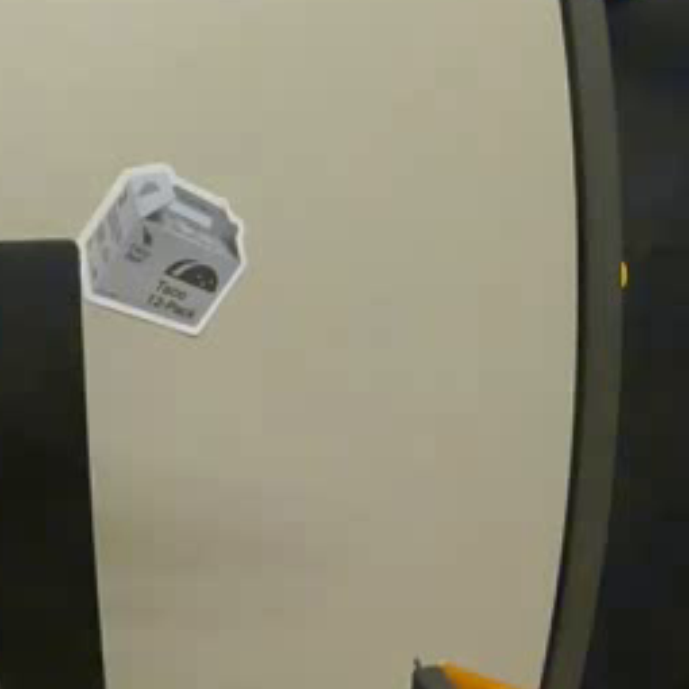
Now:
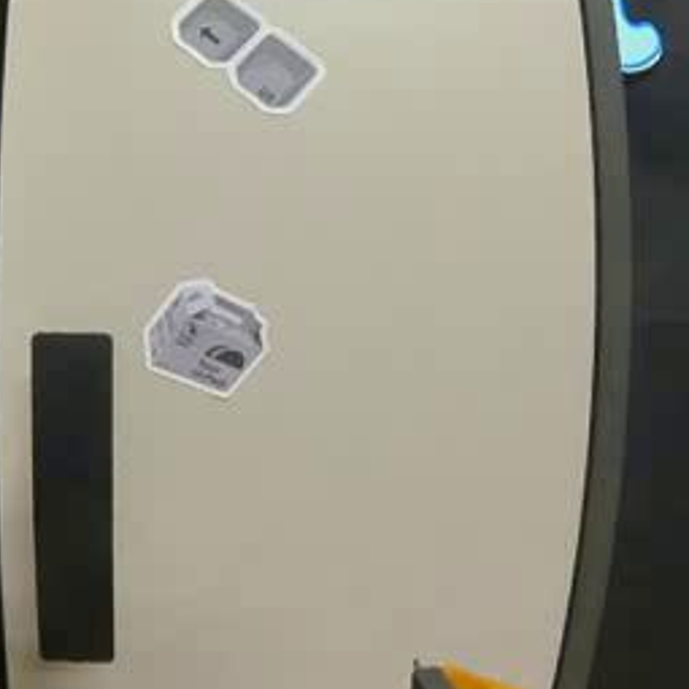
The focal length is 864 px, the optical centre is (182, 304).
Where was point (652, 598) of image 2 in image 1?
[663, 539]
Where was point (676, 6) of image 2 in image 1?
out of view
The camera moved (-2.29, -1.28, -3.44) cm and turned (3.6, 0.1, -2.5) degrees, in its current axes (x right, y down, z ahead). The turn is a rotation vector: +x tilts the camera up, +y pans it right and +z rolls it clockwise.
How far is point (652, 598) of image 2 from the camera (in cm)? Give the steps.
Match in image 1: (663, 539)
Lens distortion: too large to triangulate
Depth by eye: about 100.0 cm
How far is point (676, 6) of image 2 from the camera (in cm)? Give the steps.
Match in image 1: out of view, so can't triangulate
Depth by eye: about 100.3 cm
